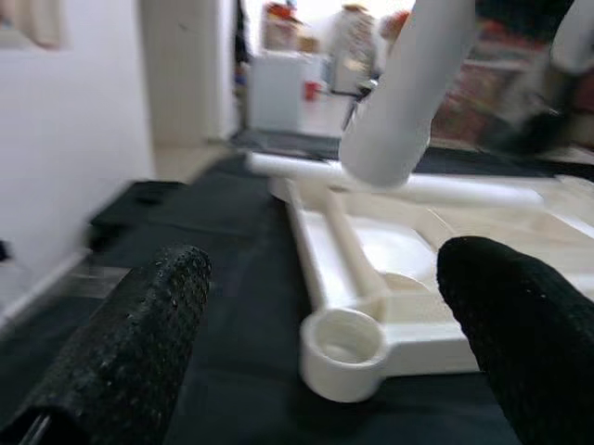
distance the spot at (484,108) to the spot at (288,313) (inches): 31
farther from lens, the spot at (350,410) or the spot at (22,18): spot at (22,18)
